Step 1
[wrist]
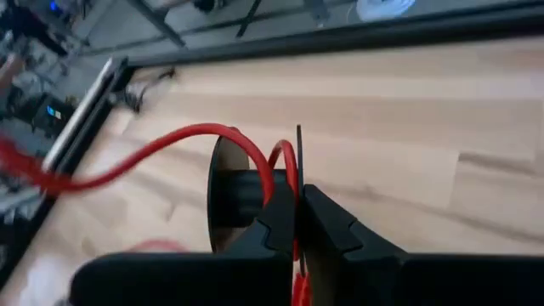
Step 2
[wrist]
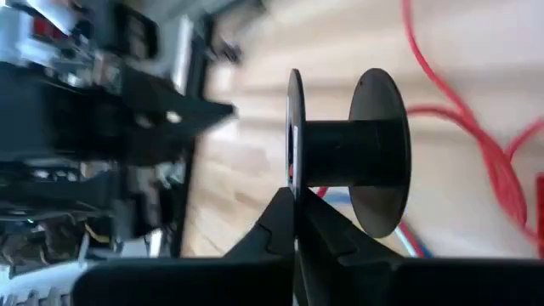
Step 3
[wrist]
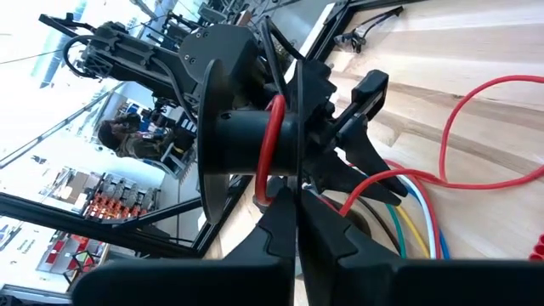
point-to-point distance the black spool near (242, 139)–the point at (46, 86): 5156 mm
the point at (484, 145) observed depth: 266 mm
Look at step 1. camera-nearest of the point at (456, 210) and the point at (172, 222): the point at (456, 210)
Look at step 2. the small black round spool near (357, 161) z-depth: 117 mm
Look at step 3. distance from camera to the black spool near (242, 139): 114 mm
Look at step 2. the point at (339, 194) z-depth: 279 mm
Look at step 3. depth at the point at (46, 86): 3984 mm
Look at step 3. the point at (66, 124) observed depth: 4341 mm
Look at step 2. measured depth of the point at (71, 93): 187 mm
